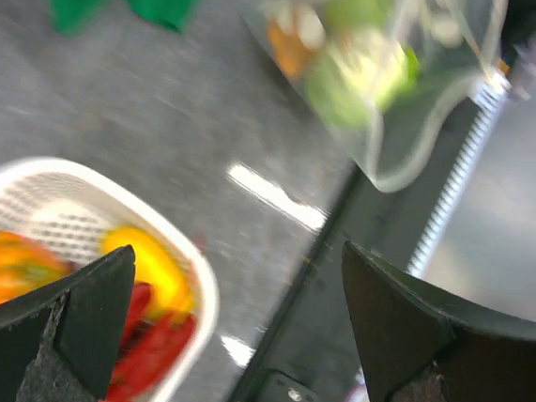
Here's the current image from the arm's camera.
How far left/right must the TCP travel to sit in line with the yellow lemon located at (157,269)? About 8.0 cm left.
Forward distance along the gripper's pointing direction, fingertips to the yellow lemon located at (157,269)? About 10.2 cm along the axis.
